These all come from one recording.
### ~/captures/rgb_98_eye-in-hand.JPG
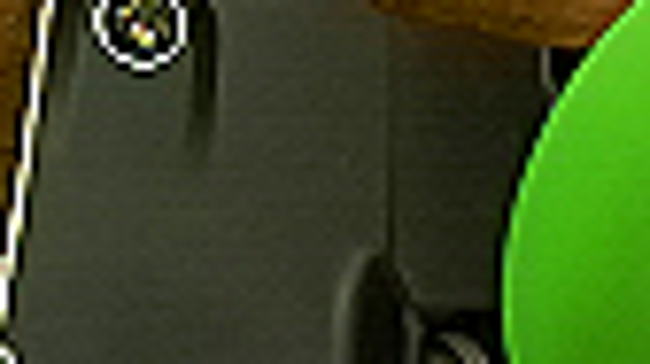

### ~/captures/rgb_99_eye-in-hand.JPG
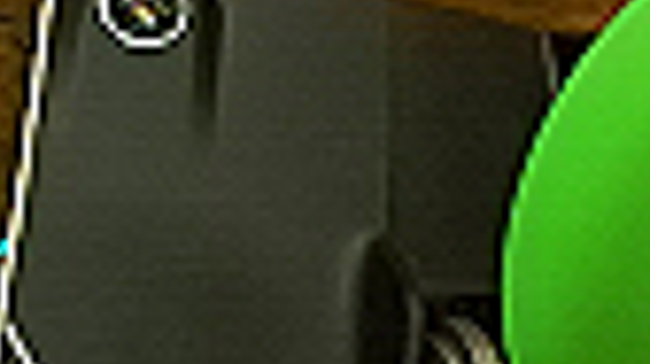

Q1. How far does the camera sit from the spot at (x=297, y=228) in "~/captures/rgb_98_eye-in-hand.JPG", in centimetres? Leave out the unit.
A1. 46.4

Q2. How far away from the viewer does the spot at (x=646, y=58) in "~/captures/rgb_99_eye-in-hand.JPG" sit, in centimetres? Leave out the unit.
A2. 11.8

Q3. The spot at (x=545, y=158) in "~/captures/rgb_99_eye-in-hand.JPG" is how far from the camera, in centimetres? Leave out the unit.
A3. 13.4

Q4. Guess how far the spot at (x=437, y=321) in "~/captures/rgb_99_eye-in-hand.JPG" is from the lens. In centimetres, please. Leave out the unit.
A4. 43.6

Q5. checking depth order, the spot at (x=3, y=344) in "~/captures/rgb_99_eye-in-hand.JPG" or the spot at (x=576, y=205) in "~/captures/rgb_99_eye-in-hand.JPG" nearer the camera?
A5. spot at (x=576, y=205) in "~/captures/rgb_99_eye-in-hand.JPG"

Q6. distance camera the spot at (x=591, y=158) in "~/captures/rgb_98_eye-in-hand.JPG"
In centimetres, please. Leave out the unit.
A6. 12.9

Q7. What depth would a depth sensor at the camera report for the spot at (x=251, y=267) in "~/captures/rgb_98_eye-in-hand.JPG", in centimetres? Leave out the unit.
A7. 45.3

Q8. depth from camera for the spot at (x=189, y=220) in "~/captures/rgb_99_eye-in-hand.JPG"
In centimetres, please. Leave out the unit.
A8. 44.7

